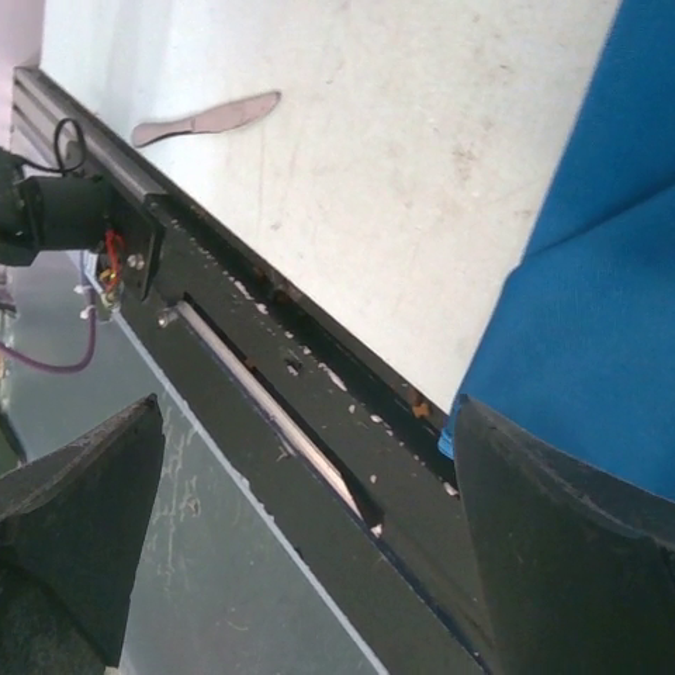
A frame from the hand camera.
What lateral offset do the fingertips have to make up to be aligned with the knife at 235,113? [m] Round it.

0.05 to the left

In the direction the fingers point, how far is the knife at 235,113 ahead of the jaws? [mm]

274

